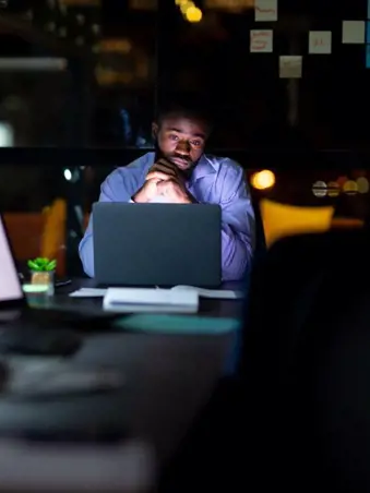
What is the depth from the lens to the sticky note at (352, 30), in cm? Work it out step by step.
Edges: (341, 32), (365, 32)
Physical size across the view ≈ 11.2 cm
Size in the image = 365 - 341 = 24 px
Focal length ≈ 930 px
Distance = focal length · physical size / size in the image = 930 · 11.2 / 24 = 434.0 cm
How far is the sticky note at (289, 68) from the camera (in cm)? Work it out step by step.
Edges: (278, 66), (302, 66)
Physical size across the view ≈ 11.3 cm
Size in the image = 302 - 278 = 24 px
Distance = focal length · physical size / size in the image = 930 · 11.3 / 24 = 437.9 cm
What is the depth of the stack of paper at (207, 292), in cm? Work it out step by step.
Edges: (171, 289), (243, 296)
Physical size across the view ≈ 18.7 cm
Size in the image = √((243 - 171)² + (296 - 289)²) = 72 px
Distance = focal length · physical size / size in the image = 930 · 18.7 / 72 = 241.5 cm
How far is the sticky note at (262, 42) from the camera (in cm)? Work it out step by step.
Edges: (261, 29), (261, 53)
Physical size across the view ≈ 11.3 cm
Size in the image = 53 - 29 = 24 px
Distance = focal length · physical size / size in the image = 930 · 11.3 / 24 = 437.9 cm
